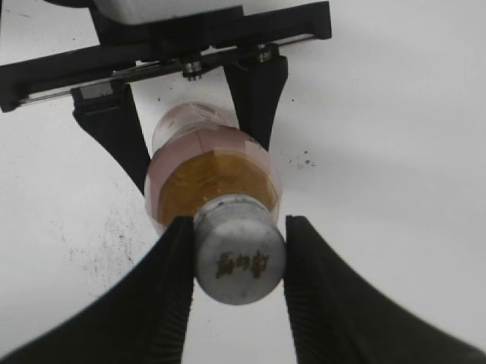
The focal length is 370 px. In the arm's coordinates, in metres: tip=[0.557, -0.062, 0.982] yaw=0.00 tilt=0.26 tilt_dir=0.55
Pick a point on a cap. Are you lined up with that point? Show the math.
Cap: pixel (241, 260)
Going straight down, the gripper lands at: (241, 245)
Gap right in the image ≈ -0.002 m
Gap up in the image ≈ -0.001 m
Image right, in the arm's axes = (cos(yaw), sin(yaw)) = (cos(0.00), sin(0.00)) = (1.000, 0.000)
Image up, in the arm's axes = (-sin(yaw), cos(yaw)) = (0.000, 1.000)
Move = gap right × image right + gap up × image up = -0.002 × (1.000, 0.000) + (-0.001) × (0.000, 1.000) = (-0.002, -0.001) m
Target = tip + move = (0.557, -0.062) + (-0.002, -0.001) = (0.555, -0.063) m
Distance to move = √((-0.002)² + (-0.001)²) = 0.002 m
Lined up (within 0.02 m)? 0.002 < 0.02, so yes
